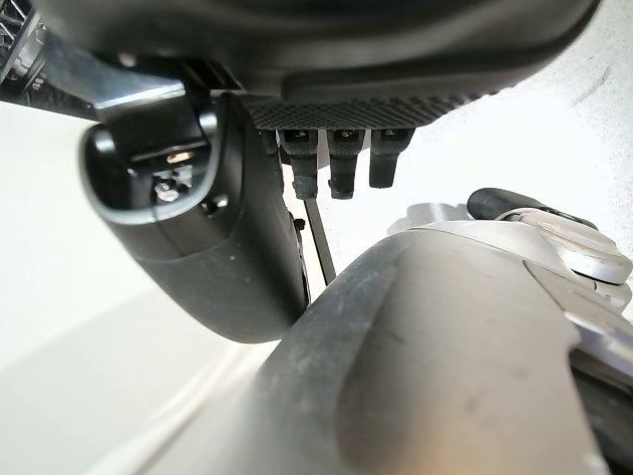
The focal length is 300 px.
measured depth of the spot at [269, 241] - 64 millimetres
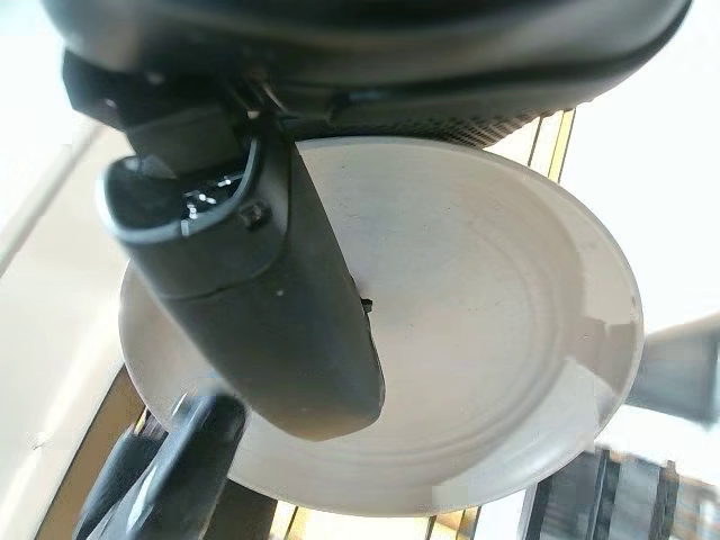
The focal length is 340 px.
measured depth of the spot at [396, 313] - 147 millimetres
